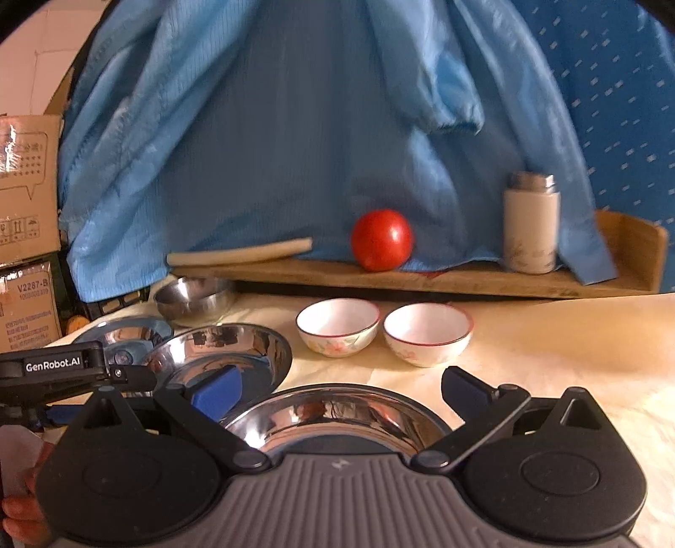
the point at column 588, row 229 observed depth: 10.9 inches
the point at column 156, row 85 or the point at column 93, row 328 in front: The point at column 156, row 85
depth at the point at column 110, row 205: 12.8 inches
